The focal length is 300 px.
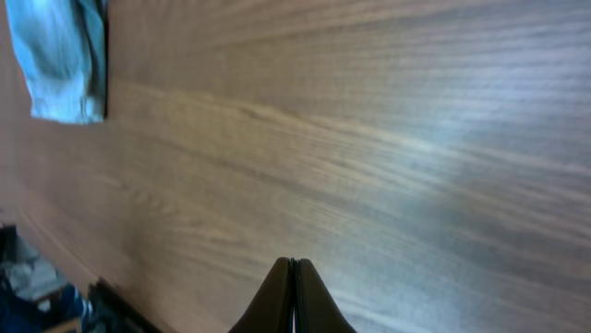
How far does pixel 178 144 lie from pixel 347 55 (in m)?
0.258

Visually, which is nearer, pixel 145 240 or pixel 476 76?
pixel 476 76

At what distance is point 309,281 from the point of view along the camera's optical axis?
75 mm

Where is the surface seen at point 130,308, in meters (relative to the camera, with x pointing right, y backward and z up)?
(-0.277, -0.506, -0.244)

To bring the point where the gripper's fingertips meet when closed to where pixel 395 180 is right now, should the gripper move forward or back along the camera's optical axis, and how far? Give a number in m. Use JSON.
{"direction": "forward", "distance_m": 0.172}

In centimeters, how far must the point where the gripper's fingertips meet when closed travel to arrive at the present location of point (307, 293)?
2.8

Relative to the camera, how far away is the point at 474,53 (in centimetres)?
23.0

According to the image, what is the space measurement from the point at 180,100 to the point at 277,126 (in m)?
0.163

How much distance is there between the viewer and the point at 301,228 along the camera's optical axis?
1.051 ft

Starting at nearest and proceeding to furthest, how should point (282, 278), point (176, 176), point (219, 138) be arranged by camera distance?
point (282, 278), point (219, 138), point (176, 176)

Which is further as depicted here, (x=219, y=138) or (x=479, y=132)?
(x=219, y=138)

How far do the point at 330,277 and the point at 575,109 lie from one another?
242 mm

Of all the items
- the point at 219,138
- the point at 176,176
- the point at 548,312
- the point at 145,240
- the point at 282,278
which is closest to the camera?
the point at 282,278

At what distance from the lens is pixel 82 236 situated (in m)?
0.579

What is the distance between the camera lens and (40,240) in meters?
0.688

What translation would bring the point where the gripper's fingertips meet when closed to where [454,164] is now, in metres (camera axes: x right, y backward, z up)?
(0.132, -0.147, 0.036)

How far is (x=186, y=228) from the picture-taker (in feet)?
1.367

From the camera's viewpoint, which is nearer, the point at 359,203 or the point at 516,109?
the point at 516,109

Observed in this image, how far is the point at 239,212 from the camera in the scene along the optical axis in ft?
1.194

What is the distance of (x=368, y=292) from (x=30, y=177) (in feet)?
2.626

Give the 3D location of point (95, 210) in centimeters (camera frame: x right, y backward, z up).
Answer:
(-36.2, -54.5, -8.3)

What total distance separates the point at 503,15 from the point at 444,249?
186 mm

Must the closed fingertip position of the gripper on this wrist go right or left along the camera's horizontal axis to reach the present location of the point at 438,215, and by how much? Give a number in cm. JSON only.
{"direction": "right", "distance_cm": 12.2}

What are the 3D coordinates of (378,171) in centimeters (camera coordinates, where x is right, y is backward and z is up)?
(7.8, -27.4, -0.6)

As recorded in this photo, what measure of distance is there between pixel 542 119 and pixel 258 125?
253 mm

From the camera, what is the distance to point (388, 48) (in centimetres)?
26.2

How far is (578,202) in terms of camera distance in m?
0.204
